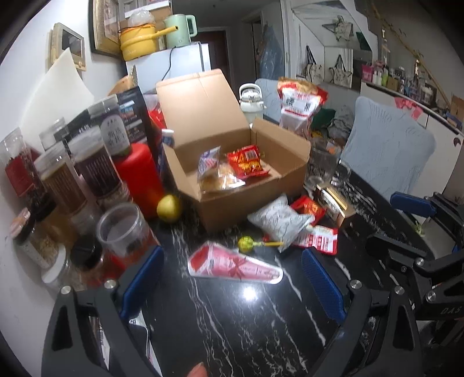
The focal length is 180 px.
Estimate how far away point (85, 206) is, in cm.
21.0
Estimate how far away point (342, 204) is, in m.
0.30
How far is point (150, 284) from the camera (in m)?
0.09
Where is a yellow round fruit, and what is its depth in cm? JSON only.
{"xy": [170, 206], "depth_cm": 33.5}
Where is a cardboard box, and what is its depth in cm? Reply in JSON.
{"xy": [200, 106], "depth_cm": 46.9}
